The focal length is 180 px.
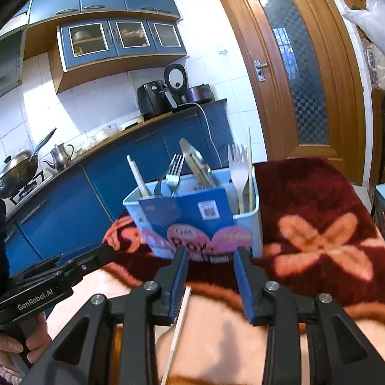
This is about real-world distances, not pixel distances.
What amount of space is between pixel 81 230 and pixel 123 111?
1.012 m

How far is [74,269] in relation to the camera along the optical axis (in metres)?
0.115

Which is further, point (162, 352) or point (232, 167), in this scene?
point (232, 167)

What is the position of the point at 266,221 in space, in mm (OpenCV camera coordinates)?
(123, 48, 285)

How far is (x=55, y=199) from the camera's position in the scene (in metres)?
0.584

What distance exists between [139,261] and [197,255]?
11.9cm

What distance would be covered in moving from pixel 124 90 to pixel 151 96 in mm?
354

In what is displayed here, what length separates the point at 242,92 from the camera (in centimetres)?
129.0

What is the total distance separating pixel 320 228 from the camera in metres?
0.230

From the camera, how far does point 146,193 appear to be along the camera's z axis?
0.304m

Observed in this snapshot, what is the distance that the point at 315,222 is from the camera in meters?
0.238

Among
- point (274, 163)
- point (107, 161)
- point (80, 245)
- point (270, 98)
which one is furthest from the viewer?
point (270, 98)

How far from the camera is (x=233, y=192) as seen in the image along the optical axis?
0.252 m

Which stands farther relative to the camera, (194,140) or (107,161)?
(194,140)

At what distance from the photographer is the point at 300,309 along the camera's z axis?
5.7 cm

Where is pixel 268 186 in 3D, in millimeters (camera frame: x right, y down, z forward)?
(164, -15, 368)

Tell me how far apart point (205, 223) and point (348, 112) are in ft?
4.541

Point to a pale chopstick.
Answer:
(179, 323)
